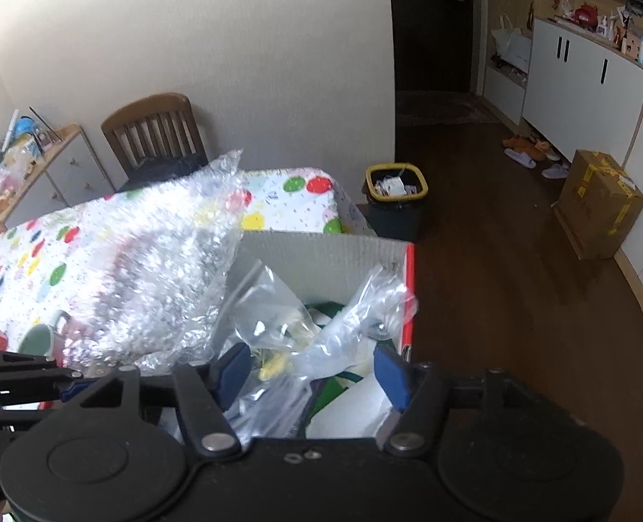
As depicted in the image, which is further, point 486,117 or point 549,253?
point 486,117

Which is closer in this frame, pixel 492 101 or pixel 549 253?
pixel 549 253

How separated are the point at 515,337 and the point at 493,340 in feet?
0.316

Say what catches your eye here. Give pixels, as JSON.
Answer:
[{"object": "clear plastic bag", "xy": [355, 321]}]

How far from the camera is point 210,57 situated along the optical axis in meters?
0.895

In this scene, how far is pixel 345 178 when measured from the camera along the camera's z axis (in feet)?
4.404

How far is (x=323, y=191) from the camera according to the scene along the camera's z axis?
45.7cm

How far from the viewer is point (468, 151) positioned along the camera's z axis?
5.961 ft

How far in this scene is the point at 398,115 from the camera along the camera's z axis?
7.062 feet

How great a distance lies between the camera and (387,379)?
0.347 ft

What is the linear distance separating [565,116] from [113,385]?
2.160 meters

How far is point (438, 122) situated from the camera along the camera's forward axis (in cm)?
207.4

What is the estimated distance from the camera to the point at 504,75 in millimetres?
1849

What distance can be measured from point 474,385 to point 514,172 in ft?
6.637

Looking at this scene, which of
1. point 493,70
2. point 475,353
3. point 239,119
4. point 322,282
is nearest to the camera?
point 322,282

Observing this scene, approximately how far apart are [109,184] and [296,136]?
2.879ft

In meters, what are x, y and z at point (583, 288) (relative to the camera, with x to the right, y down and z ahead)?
(1.181, 0.107, 1.076)

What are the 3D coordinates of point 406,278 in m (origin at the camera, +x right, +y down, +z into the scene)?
(0.056, 0.011, 0.205)
